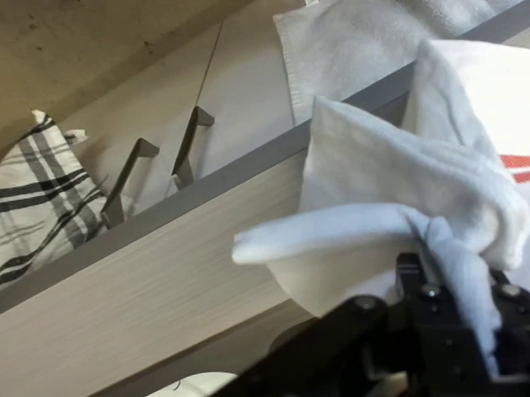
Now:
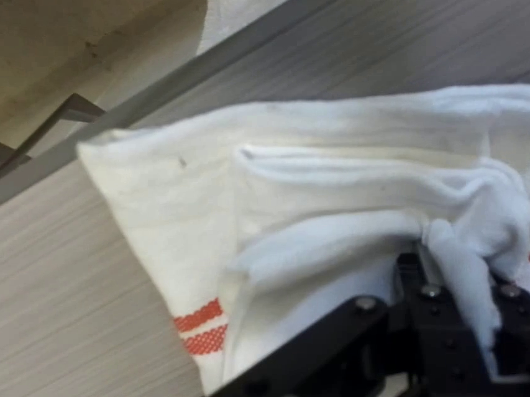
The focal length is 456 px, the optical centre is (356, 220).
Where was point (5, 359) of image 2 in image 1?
[221, 260]
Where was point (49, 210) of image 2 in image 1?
[262, 185]
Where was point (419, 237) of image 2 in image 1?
moved
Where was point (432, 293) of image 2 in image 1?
on the gripper
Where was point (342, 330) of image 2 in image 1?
on the gripper
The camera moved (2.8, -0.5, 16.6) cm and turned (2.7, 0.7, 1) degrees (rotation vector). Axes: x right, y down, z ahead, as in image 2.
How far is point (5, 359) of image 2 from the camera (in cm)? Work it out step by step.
Match in image 1: (221, 260)
Lens distortion: small
With the camera's turn undone = (221, 260) rotated by (-2.7, -0.7, -1) degrees = (215, 284)
Shift in x = 215 − 5 = 210 px
Pixels from centre = 215 − 356 = -141 px
Depth = (focal length × move right − pixels from centre × move ahead) ÷ shift = (456 × 2.8 − (-141) × 16.6) ÷ 210 = (1276.8 − (-2340.6)) ÷ 210 = 3617.4 ÷ 210 = 17.2 cm
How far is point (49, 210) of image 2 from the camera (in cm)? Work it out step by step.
Match in image 1: (262, 185)
Lens distortion: small
With the camera's turn undone = (262, 185) rotated by (-2.7, -0.7, -1) degrees = (256, 208)
Shift in x = 256 − 49 = 207 px
Pixels from centre = 256 − 356 = -100 px
Depth = (focal length × move right − pixels from centre × move ahead) ÷ shift = (456 × 2.8 − (-100) × 16.6) ÷ 207 = (1276.8 − (-1660)) ÷ 207 = 2936.8 ÷ 207 = 14.2 cm
